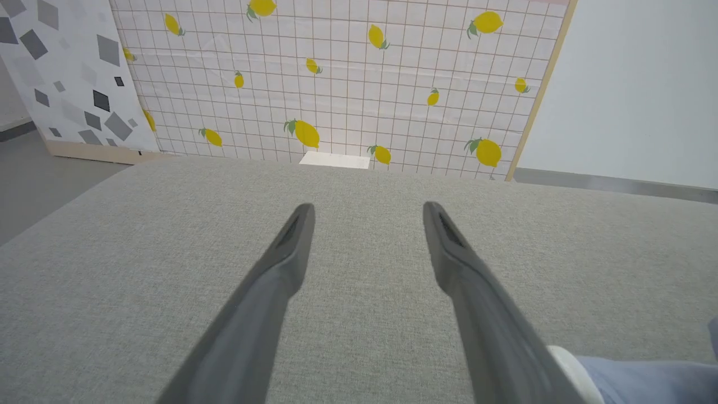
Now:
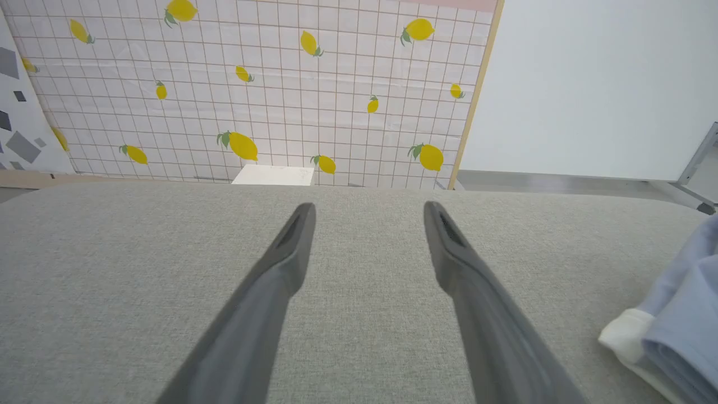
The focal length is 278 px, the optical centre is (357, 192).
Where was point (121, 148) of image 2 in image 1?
[200, 131]
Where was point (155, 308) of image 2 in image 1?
hidden
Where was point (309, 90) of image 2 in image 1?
[372, 82]
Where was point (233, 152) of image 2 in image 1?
[297, 139]
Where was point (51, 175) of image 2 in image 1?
[139, 152]
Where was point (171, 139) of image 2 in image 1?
[244, 124]
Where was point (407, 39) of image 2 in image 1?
[474, 32]
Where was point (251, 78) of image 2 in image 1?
[319, 70]
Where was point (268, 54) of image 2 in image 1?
[337, 47]
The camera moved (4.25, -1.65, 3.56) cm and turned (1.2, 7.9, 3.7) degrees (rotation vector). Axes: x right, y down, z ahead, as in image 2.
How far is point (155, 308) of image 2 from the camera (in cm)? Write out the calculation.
Same point in image 1: hidden, so can't triangulate
Depth ≈ 19.4 cm
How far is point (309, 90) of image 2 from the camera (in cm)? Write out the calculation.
Same point in image 1: (372, 82)
Lens distortion: small
Corrected for the turn = (372, 82) rotated by (-1.2, -7.9, -3.7) degrees = (327, 89)
Disparity in x = 327 − 309 = 18 px
Pixels from centre = 327 − 357 = -30 px
Depth = (focal length × move right − pixels from centre × move ahead) / disparity = (278 × 4.25 − (-30) × 3.56) / 18 = (1181.5 − (-106.8)) / 18 = 1288.3 / 18 = 71.6 cm
